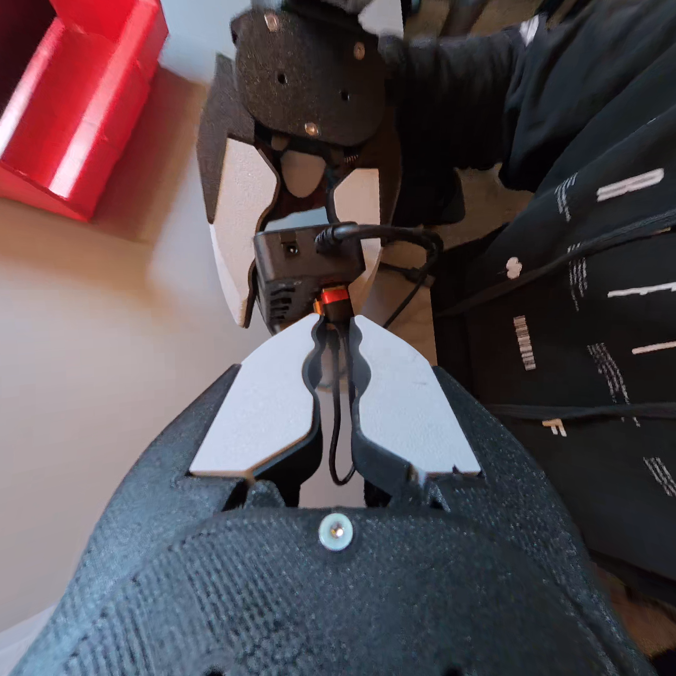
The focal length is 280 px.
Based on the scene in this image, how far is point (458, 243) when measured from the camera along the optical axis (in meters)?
0.484

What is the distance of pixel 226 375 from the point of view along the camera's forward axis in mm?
90

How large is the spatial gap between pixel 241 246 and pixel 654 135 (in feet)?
0.950

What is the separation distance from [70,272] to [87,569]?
297 millimetres

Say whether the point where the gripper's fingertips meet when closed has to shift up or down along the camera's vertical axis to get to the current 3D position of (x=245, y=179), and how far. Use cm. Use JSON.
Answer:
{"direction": "up", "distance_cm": 7.0}

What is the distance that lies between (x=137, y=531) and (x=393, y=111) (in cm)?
19.8

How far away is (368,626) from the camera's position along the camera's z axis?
4.0cm

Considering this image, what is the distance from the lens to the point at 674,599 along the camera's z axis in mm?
192

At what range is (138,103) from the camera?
255 millimetres

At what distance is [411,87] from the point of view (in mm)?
254

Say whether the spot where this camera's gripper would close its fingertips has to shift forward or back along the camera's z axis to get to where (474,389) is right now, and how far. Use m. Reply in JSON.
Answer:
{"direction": "forward", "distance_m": 0.150}

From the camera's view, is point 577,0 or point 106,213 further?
point 577,0

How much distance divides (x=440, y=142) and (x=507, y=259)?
0.483 ft

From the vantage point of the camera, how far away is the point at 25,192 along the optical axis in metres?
0.210

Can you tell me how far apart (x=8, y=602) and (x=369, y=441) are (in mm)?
339

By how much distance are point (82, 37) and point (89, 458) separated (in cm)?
39.6

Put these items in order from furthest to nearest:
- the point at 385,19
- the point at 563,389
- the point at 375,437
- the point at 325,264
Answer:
the point at 385,19 > the point at 563,389 > the point at 325,264 > the point at 375,437

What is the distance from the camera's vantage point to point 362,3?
12.0 cm

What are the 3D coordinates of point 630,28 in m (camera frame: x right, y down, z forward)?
(0.228, -0.241, 0.221)

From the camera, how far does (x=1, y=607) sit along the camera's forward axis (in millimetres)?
211

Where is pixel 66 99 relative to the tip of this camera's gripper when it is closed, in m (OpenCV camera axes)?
(-0.255, -0.214, 0.122)

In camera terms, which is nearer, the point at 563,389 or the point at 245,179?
the point at 245,179

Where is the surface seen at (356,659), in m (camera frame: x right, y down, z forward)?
(0.002, 0.042, 0.037)

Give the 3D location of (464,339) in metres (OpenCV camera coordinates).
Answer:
(0.140, 0.001, 0.315)

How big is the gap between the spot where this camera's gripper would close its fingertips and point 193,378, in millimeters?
184

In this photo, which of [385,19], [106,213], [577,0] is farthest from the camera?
[577,0]

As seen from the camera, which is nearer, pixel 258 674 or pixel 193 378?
pixel 258 674
